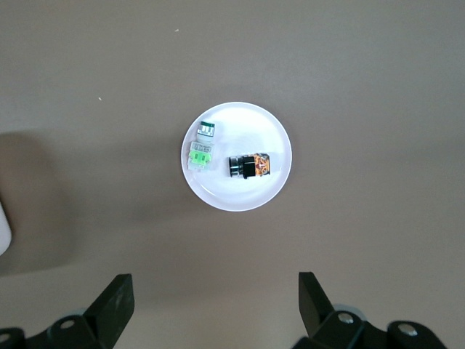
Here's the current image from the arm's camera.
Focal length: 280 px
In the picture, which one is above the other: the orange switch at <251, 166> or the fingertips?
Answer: The orange switch at <251, 166>.
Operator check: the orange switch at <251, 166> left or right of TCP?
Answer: right
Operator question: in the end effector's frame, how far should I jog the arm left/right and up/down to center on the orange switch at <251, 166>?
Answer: 4.1 centimeters to the right, then 4.0 centimeters up.
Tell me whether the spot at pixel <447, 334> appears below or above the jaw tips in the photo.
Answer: Below.
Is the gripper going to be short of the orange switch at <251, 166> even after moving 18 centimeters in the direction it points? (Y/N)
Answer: Y.
